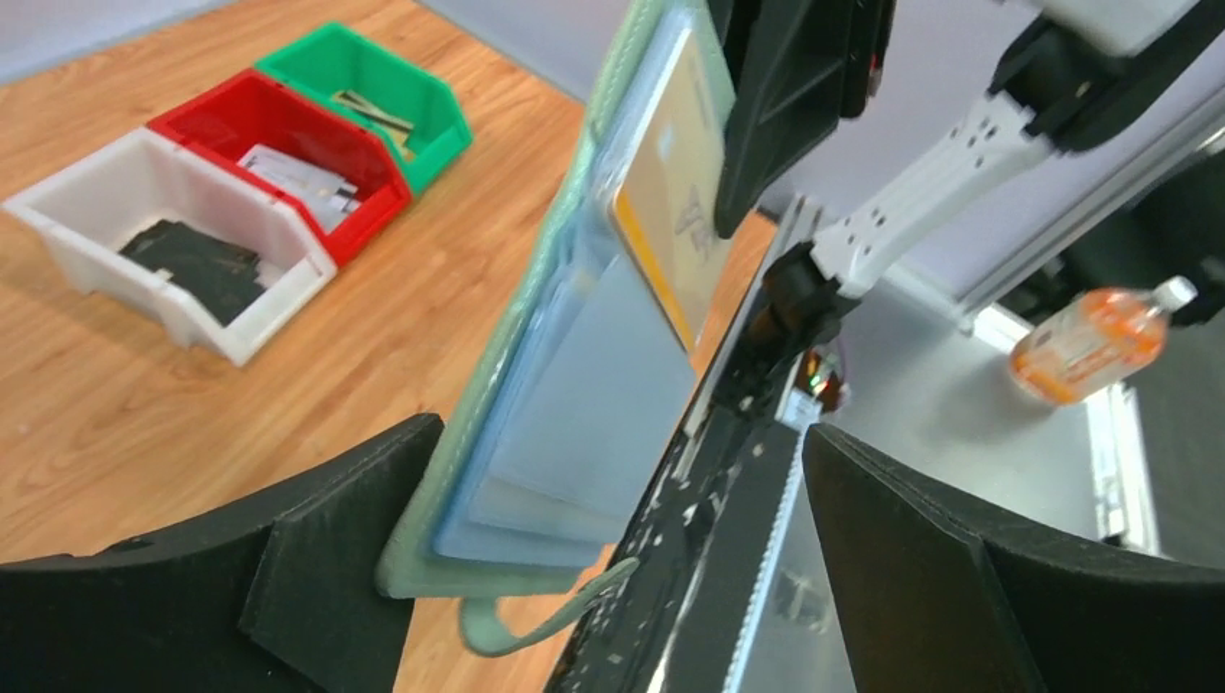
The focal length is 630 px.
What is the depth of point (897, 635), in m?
0.10
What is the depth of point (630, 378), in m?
0.17
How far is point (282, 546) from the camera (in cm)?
8.2
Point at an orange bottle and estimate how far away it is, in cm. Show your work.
Position in the image: (1100, 340)
Edges: (1083, 296), (1127, 375)
Span in pixels = sqrt((1127 - 1083)**2 + (375 - 296)**2) = 90 px
True span ~ 11.0 cm
Depth = focal length * true span / span in pixels = 630 * 11.0 / 90 = 77.0 cm
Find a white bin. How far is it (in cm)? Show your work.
Position in the image: (142, 181)
Edges: (133, 306), (210, 164)
Span in pixels = sqrt((210 - 133)**2 + (306 - 164)**2) = 162 px
True span ~ 12.9 cm
Depth = focal length * true span / span in pixels = 630 * 12.9 / 162 = 50.2 cm
